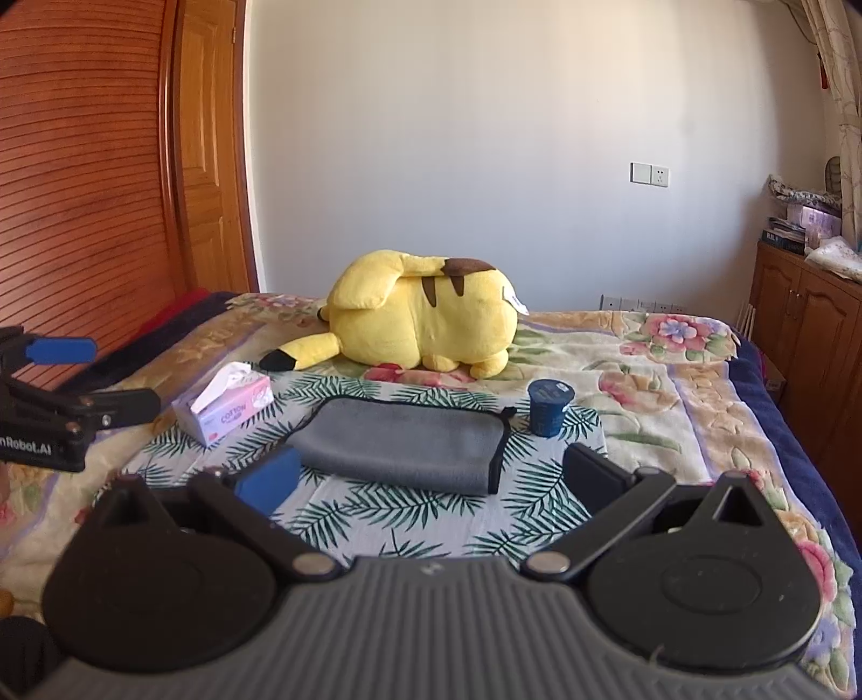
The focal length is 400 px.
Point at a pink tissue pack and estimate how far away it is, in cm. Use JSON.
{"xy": [237, 392], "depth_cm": 56.3}
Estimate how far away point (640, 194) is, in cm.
139.0
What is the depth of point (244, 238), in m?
1.83
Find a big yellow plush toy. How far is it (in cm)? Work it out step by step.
Position in the image: (402, 309)
Edges: (392, 363), (396, 251)
Apparent size = √((396 - 392)² + (363 - 251)²) = 112 px
Actual size ≈ 21.9 cm
Depth = focal length × actual size / apparent size = 400 × 21.9 / 112 = 78.2 cm
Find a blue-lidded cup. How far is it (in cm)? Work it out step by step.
Position in the image: (549, 394)
Edges: (551, 379), (551, 436)
Apparent size = 436 - 379 = 57 px
Actual size ≈ 8.3 cm
Depth = focal length × actual size / apparent size = 400 × 8.3 / 57 = 58.2 cm
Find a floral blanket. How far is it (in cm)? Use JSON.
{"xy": [651, 375], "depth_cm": 72.5}
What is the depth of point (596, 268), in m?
1.58
